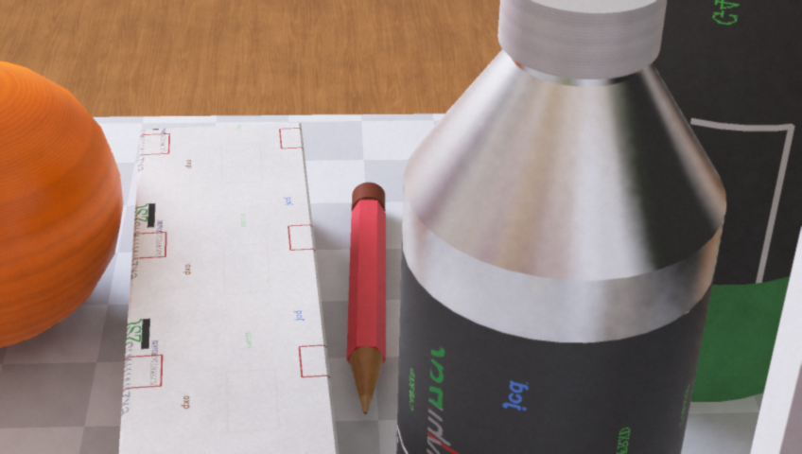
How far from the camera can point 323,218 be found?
44.5 centimetres

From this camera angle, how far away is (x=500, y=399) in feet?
0.893

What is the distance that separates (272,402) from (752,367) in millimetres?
133

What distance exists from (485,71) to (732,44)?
77 mm

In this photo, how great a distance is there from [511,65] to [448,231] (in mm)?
33

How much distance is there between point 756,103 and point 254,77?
156.5 centimetres

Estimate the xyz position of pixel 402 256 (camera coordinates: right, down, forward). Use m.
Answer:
(0.000, 0.006, 0.285)

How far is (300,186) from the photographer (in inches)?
15.61

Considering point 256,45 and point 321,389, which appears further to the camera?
point 256,45

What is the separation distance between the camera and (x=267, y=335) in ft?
1.124

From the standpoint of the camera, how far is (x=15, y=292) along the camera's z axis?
355 millimetres

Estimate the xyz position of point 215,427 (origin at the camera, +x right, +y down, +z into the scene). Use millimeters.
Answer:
(-42, 45, 316)

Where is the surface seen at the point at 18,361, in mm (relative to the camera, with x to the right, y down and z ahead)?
(-106, 37, 386)

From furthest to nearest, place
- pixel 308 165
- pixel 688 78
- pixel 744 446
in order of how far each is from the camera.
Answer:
pixel 308 165 → pixel 744 446 → pixel 688 78

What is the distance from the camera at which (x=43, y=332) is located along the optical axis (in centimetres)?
39.7

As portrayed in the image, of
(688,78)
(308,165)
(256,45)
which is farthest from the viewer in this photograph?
(256,45)

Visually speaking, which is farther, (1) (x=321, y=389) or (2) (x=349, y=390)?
(2) (x=349, y=390)

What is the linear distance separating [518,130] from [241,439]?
10.4 centimetres

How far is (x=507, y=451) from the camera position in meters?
0.279

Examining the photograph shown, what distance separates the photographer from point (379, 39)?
6.400 ft

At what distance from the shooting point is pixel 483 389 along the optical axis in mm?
273

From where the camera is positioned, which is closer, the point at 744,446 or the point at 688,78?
the point at 688,78
